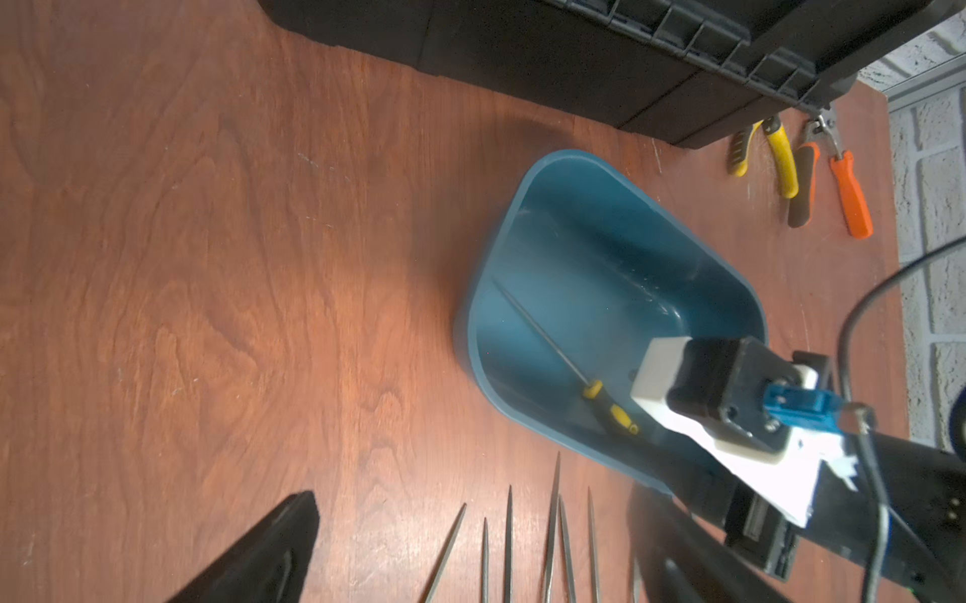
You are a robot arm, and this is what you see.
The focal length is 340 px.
Where is the storage box at [601, 249] relative to my fingertips, in my own frame? (in m) Round it. -> About 0.10 m to the right, 0.00 m up and 0.21 m forward.
